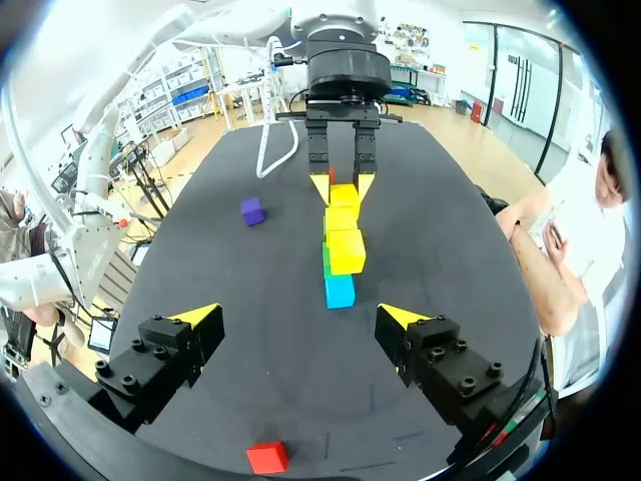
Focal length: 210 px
Looking through the camera, the spot at pixel [206, 231] is about 13.3 inches away.
The distance from the camera to the spot at pixel [422, 84] exceeds that to the spot at pixel [398, 209] by 113.4 inches.
Of the spot at pixel [438, 122] and the spot at pixel [411, 353], the more remote from the camera is the spot at pixel [438, 122].
